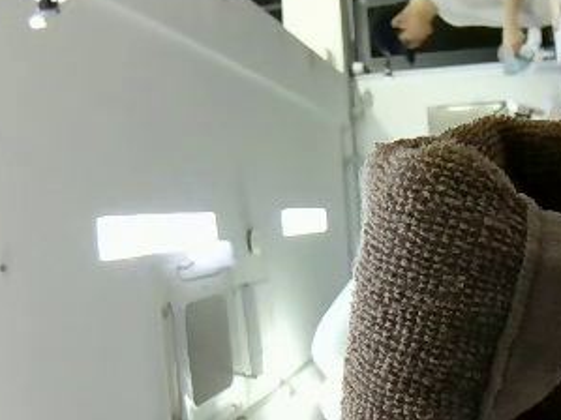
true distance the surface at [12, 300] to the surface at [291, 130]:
2.99 m
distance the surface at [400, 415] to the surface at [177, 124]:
3.37 m
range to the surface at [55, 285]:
2.42 m
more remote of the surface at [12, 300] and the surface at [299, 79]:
the surface at [299, 79]
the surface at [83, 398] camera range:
2.47 m
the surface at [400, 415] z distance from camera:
0.10 m
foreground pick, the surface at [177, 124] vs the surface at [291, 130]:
the surface at [177, 124]
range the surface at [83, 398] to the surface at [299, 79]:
3.31 m
